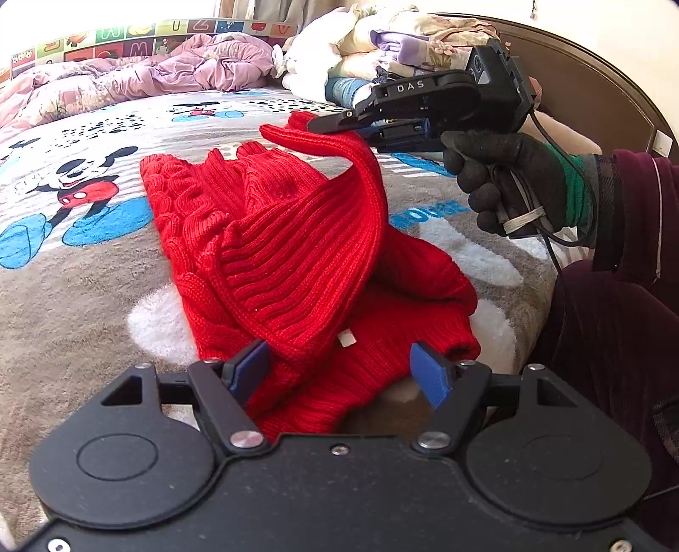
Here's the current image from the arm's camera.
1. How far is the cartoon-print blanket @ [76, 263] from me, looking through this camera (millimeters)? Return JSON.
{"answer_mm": 189}
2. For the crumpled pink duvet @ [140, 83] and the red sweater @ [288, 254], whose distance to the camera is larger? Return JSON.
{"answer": "crumpled pink duvet"}
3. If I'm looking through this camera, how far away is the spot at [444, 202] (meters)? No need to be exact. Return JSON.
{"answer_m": 0.39}
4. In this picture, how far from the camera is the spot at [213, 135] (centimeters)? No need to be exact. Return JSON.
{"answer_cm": 50}
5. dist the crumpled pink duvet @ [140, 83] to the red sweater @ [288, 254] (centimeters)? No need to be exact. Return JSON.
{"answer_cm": 138}
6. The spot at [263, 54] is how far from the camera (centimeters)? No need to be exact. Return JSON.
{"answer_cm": 122}
